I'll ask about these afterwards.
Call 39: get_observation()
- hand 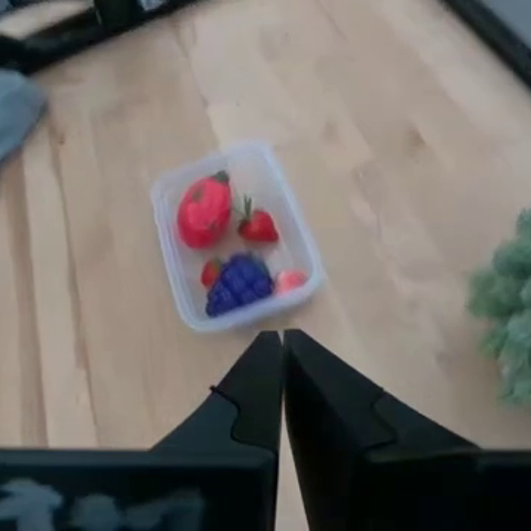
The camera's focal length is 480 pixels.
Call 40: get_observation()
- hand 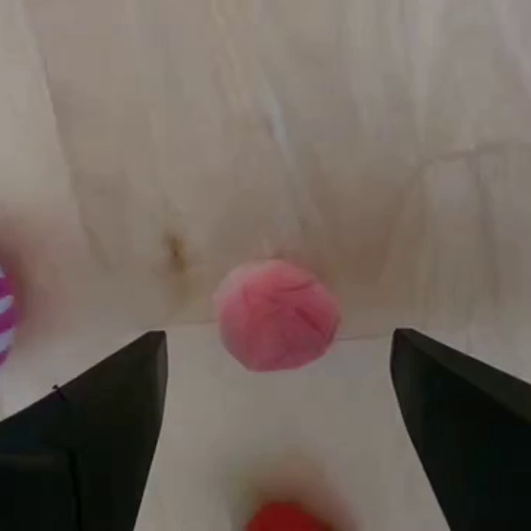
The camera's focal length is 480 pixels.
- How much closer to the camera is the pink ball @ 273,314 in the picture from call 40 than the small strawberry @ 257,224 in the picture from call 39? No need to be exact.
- 0.32 meters.
